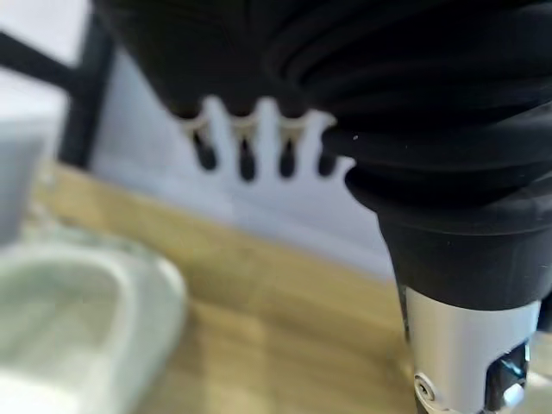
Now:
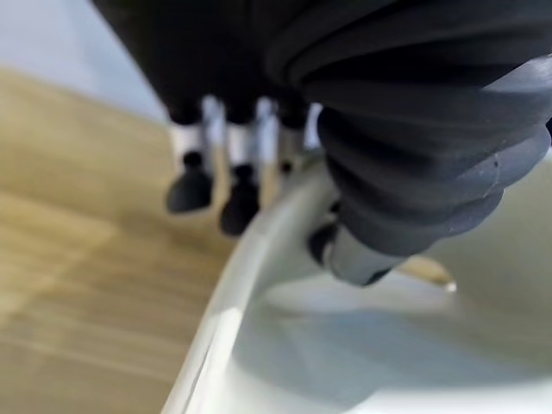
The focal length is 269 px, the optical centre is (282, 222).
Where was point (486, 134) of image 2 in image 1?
on the gripper
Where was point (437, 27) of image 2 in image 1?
on the gripper
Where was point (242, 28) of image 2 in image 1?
on the gripper
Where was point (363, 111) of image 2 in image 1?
on the gripper
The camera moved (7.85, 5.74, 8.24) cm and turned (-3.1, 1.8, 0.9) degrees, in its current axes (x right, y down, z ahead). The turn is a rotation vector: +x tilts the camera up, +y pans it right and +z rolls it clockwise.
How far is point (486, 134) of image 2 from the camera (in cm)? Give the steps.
In image 1: it moves with the camera, so can't triangulate
Depth ≈ 5.5 cm
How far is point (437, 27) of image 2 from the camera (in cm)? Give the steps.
In image 1: it moves with the camera, so can't triangulate
Depth ≈ 4.5 cm
